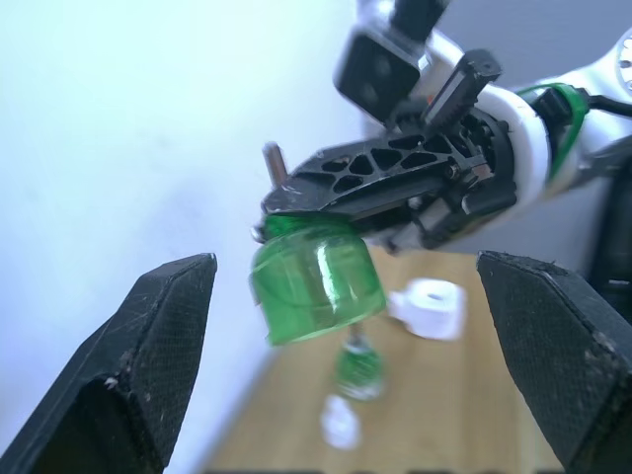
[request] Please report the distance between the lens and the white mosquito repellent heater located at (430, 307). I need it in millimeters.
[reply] Roughly 426 millimeters.
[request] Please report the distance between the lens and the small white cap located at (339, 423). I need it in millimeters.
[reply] Roughly 352 millimeters.
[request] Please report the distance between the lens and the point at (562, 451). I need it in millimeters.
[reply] Roughly 67 millimeters.
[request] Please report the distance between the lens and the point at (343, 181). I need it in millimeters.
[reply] Roughly 124 millimeters.
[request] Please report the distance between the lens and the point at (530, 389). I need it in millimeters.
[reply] Roughly 75 millimeters.
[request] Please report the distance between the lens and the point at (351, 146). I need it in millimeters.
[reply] Roughly 134 millimeters.
